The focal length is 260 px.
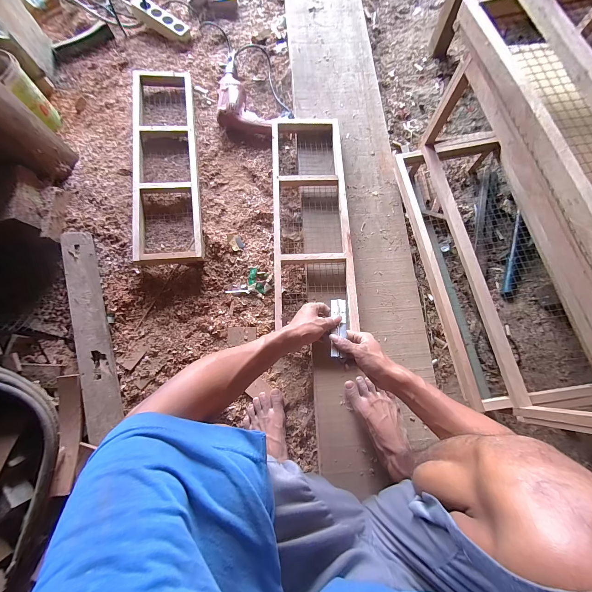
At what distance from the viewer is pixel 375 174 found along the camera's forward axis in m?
0.753

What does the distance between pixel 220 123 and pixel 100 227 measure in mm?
464

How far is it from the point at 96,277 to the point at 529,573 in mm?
834

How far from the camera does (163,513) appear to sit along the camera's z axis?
0.169m

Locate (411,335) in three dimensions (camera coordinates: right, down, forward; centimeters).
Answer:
(27.4, 9.5, 62.4)

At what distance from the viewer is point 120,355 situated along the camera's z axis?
2.079 feet

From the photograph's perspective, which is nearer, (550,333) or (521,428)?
(521,428)

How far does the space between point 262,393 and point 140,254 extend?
44.7 cm

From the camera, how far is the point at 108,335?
2.068 feet

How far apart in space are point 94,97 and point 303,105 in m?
0.663

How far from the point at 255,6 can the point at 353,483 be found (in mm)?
1603

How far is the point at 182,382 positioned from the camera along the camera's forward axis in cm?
27.5

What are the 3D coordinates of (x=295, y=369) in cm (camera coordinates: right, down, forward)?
(0.0, 18.4, 65.7)

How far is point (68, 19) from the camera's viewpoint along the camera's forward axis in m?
1.007

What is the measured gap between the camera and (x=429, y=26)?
993 millimetres

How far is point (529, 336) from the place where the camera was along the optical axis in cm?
65.9

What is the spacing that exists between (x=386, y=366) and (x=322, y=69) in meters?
0.970

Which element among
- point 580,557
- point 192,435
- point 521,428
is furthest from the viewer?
point 521,428

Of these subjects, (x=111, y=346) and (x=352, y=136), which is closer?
(x=111, y=346)

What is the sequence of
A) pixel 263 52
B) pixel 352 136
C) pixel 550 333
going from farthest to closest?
1. pixel 263 52
2. pixel 352 136
3. pixel 550 333

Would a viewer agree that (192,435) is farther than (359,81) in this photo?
No

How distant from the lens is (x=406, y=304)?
64.5 centimetres

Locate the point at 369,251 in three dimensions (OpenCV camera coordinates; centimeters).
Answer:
(19.2, -11.6, 68.8)
